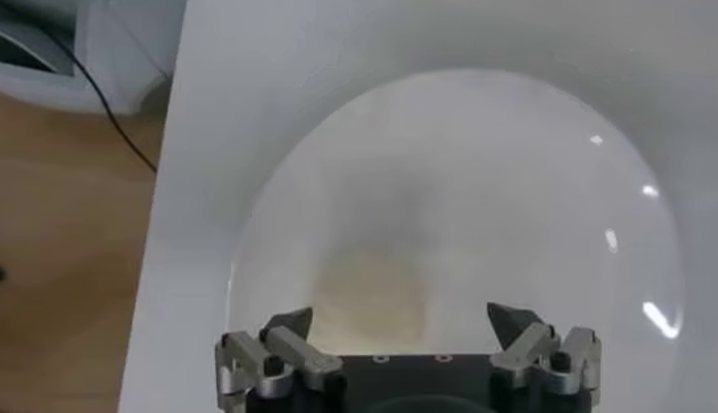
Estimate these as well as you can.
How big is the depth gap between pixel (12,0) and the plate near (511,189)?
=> 44.6 centimeters.
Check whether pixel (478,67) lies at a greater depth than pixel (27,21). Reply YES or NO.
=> NO.
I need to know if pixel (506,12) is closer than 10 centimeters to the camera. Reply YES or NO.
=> NO.
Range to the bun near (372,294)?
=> 29.3 centimeters.
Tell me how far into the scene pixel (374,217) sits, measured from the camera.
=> 28.9 centimeters.
